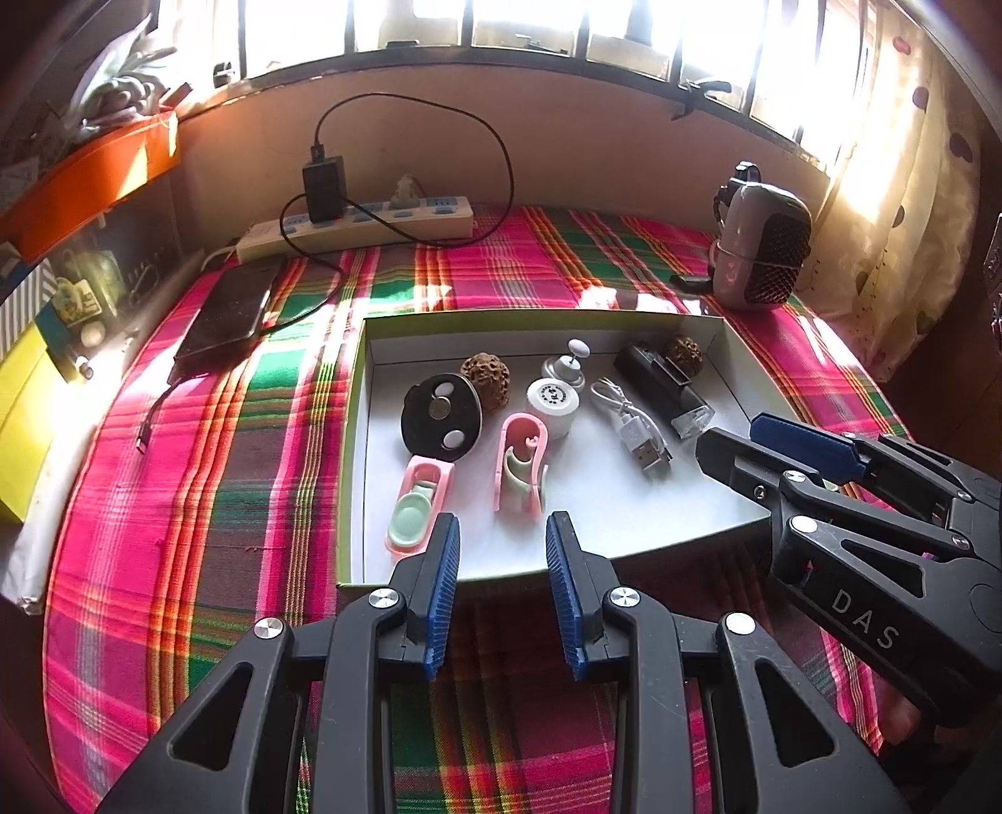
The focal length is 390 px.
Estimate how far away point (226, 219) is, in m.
0.36
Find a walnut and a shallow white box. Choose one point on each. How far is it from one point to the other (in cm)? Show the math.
Walnut: pixel (488, 374), depth ~ 18.5 cm
Shallow white box: pixel (624, 510), depth ~ 17.4 cm
Gap across the image ~ 9.1 cm
Depth gap = 18.5 - 17.4 = 1.1 cm
Distance = sqrt(gap across the image**2 + depth gap**2) = sqrt(9.1**2 + 1.1**2) = 9.2 cm
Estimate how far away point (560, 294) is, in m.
0.30
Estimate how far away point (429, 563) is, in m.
0.09
